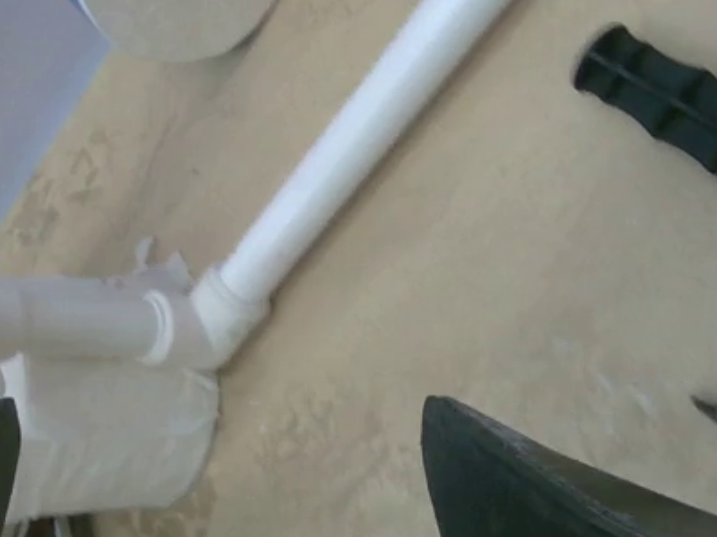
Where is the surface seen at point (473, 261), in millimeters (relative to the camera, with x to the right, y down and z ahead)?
(39, -3, 291)

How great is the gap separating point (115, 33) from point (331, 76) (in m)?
0.101

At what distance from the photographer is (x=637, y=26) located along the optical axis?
0.853ft

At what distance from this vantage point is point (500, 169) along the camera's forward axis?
28.8 centimetres

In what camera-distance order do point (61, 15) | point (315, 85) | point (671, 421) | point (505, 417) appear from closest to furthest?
point (671, 421), point (505, 417), point (315, 85), point (61, 15)

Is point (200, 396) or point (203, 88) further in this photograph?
point (203, 88)

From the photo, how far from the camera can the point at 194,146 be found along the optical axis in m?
0.413

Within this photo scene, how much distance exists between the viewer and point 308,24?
365mm

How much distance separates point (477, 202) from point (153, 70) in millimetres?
246

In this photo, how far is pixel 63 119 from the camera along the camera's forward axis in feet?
1.719

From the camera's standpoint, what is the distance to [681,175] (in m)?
0.247

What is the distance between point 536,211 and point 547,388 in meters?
0.059

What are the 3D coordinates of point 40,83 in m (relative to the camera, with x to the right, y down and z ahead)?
(-0.219, -0.127, 0.503)

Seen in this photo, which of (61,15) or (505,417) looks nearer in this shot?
(505,417)

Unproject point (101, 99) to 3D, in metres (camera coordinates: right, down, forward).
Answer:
(-0.170, -0.111, 0.490)

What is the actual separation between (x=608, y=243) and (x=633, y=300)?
19 mm

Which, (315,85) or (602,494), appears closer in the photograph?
(602,494)

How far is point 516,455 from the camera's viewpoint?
0.111m

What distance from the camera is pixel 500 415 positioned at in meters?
0.278

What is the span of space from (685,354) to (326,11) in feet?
0.699

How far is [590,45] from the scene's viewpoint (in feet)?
0.837

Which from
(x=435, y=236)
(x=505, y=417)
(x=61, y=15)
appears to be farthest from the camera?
(x=61, y=15)
